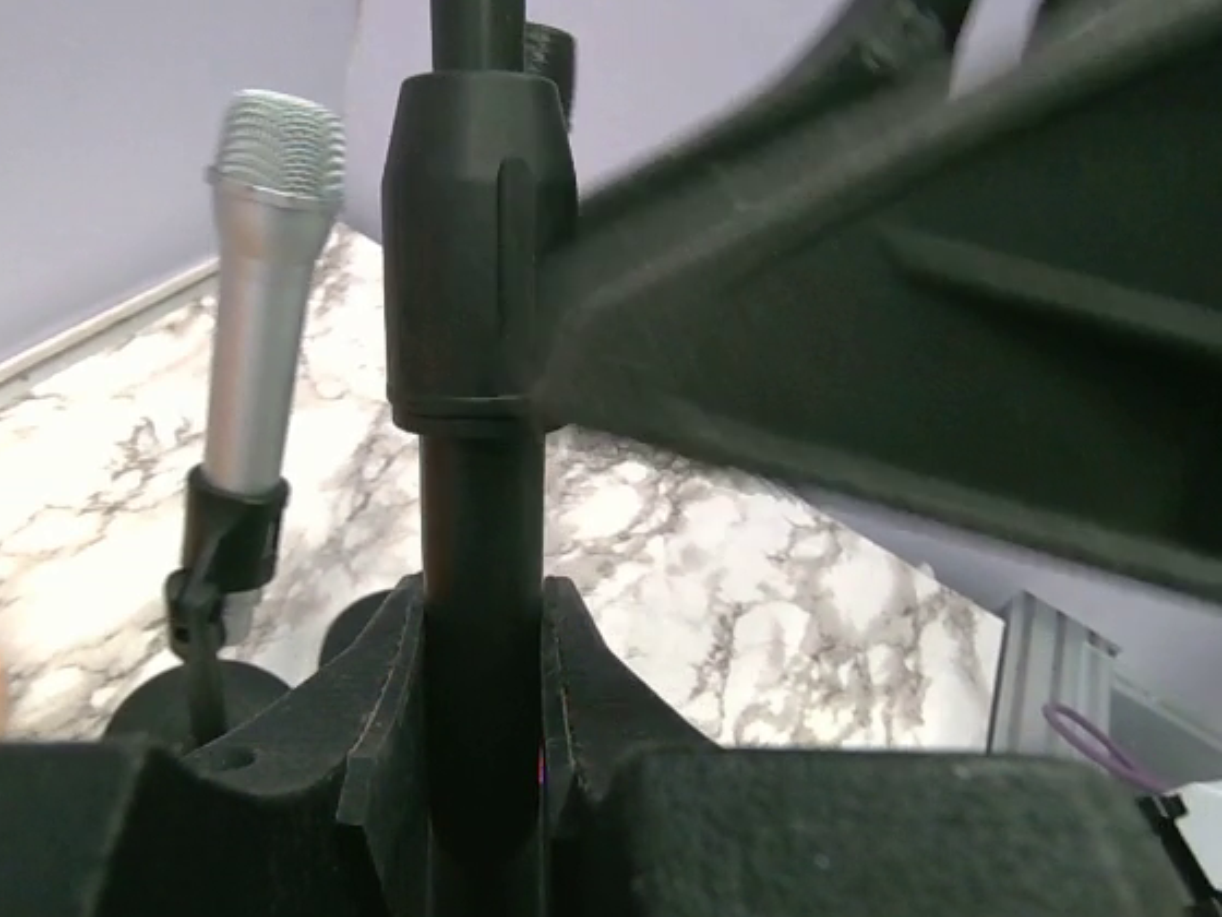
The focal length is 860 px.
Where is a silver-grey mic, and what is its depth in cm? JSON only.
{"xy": [278, 162], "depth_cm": 29.9}
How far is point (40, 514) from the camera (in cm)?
53.1
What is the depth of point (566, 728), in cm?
8.4
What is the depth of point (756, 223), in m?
0.078
